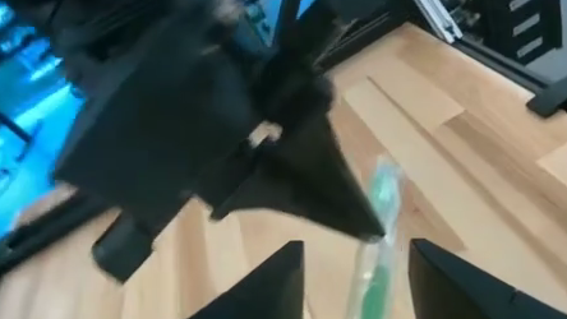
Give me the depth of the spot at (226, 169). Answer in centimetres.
17.0
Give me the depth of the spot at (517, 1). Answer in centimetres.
59.2
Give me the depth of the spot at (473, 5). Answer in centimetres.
58.9
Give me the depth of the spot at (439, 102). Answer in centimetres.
42.9
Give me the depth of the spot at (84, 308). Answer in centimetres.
49.3
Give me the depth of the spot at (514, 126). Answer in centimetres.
35.4
